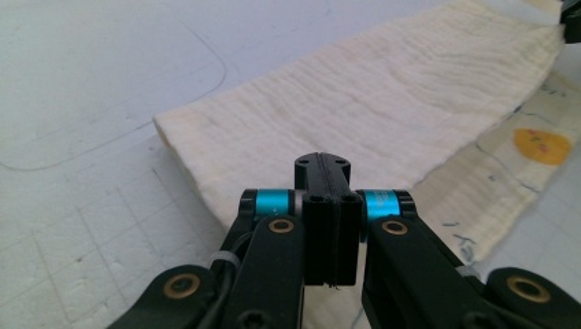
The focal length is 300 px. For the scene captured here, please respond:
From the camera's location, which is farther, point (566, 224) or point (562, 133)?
point (562, 133)

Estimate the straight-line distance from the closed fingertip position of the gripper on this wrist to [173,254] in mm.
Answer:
77

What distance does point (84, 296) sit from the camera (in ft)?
0.408

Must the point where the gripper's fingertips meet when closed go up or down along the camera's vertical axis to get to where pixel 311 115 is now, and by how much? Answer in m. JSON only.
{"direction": "up", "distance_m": 0.038}

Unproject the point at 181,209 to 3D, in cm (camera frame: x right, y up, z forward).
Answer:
(-5.6, -2.2, 15.1)

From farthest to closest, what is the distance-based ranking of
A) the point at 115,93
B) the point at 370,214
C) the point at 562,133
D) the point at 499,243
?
the point at 562,133, the point at 115,93, the point at 499,243, the point at 370,214

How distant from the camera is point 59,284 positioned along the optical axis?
12.6 centimetres

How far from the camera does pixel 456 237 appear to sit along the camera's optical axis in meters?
0.158

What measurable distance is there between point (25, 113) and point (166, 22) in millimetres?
120

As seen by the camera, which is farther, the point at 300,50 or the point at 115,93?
the point at 300,50

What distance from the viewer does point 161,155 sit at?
16.7cm

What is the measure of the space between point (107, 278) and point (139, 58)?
15.3cm

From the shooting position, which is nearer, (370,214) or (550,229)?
(370,214)

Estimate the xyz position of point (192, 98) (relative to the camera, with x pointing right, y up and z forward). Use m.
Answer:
(-0.065, 0.044, 0.195)

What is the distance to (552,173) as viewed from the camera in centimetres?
19.0

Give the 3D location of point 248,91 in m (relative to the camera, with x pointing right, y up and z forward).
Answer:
(-0.028, 0.048, 0.194)

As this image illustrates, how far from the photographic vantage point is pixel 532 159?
0.637ft

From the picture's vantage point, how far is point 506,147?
19.8 centimetres

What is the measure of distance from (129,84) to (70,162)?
6.5 centimetres

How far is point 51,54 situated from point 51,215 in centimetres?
13.0

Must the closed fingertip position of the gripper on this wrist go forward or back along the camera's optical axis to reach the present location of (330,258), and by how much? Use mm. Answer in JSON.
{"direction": "back", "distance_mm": 33}

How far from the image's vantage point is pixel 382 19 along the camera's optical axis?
0.274 metres

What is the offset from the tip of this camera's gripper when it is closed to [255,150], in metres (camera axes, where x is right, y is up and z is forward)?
(-0.029, 0.016, 0.051)

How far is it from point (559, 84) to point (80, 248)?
0.354 m

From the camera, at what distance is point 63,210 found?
144 mm

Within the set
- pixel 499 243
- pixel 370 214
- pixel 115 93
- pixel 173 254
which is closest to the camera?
pixel 370 214

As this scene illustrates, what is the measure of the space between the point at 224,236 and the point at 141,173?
5.9cm
